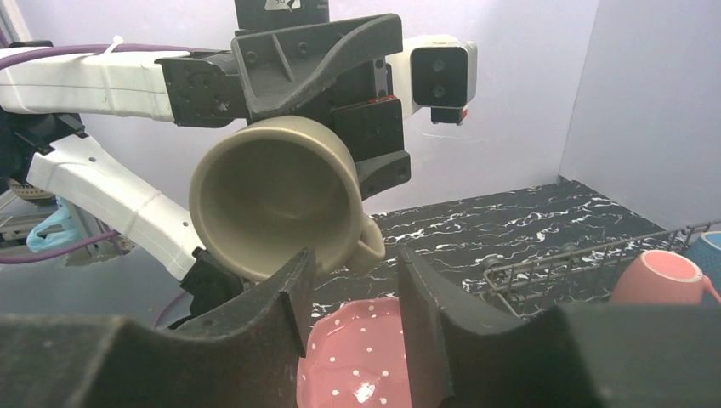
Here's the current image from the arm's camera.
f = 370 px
Where in the image can you see a pink plate?
=> (366, 365)
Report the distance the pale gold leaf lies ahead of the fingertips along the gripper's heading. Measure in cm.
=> no pale gold leaf in this image
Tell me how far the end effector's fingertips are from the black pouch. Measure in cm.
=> black pouch not found
